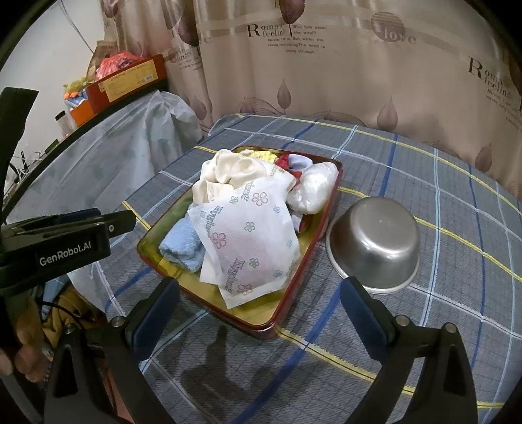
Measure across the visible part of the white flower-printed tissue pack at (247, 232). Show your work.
True size ≈ 9.5 cm
Edges: (232, 192), (271, 292)
Apparent size = √((271 − 232)² + (292 − 192)²) = 107 px
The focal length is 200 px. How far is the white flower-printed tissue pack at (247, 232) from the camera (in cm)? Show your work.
Distance = focal length × true size / apparent size = 200 × 9.5 / 107 = 17.8 cm
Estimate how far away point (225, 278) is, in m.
0.166
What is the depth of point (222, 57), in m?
0.415
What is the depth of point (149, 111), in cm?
62.8
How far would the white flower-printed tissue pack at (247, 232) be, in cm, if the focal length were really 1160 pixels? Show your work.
Distance = focal length × true size / apparent size = 1160 × 9.5 / 107 = 103.0 cm
